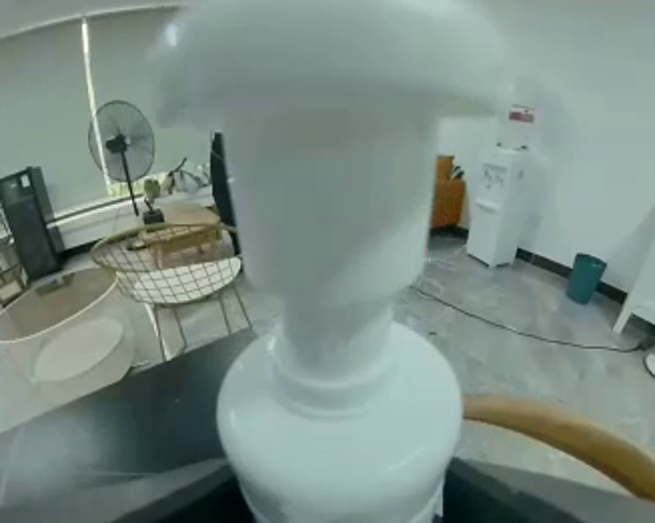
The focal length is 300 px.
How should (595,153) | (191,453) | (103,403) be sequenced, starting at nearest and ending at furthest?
(191,453) < (103,403) < (595,153)

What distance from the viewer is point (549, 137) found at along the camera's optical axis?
1.826 meters

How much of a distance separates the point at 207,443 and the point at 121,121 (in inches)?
125.90

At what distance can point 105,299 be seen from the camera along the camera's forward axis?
1.018 meters

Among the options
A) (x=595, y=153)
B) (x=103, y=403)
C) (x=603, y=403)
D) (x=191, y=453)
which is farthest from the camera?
(x=595, y=153)

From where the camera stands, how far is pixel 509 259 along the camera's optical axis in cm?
208.7

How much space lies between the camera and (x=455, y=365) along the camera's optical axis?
1186mm

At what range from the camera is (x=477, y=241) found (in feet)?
7.027

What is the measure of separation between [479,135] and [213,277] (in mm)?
2299

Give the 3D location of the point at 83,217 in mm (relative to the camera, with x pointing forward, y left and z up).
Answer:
(2816, 2597, 561)

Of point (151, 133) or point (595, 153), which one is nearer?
point (595, 153)

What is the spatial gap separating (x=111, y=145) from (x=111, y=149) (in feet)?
0.121

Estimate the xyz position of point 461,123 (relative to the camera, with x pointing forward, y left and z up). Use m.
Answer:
(2.374, -1.101, 1.198)

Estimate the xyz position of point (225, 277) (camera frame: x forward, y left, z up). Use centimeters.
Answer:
(104.1, 35.8, -5.0)

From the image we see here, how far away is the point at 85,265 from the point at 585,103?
4.313 meters

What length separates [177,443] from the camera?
16.7 cm

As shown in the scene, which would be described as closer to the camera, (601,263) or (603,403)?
(603,403)

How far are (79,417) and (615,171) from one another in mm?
2546

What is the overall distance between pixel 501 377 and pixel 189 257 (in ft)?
5.821

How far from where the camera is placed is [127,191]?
3.158 m

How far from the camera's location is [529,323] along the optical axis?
1.439 m

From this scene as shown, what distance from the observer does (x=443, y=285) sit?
5.979 feet

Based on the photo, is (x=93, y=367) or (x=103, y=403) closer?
(x=103, y=403)
